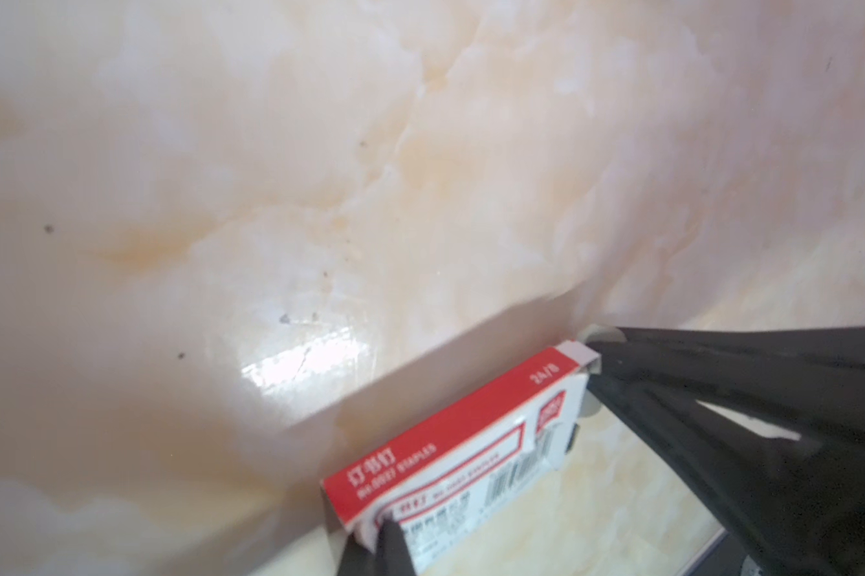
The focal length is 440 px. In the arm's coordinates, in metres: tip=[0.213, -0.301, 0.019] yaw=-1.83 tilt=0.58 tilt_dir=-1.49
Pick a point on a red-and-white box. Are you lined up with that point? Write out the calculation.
Red-and-white box: pixel (446, 473)
Going straight down, the gripper lands at: (341, 509)
Gap right in the image ≈ 0.017 m
Gap up in the image ≈ 0.013 m
Image right, in the arm's axes = (cos(yaw), sin(yaw)) = (cos(-1.83), sin(-1.83)) = (-0.256, -0.967)
Image up, in the arm's axes = (-sin(yaw), cos(yaw)) = (0.967, -0.256)
Move = gap right × image right + gap up × image up = 0.017 × (-0.256, -0.967) + 0.013 × (0.967, -0.256) = (0.008, -0.020) m
Goal = tip + move = (0.213, -0.301) + (0.008, -0.020) = (0.221, -0.321) m
Length of the move = √(0.008² + (-0.020)²) = 0.022 m
Lined up (within 0.02 m)? 0.022 ≥ 0.02, so no
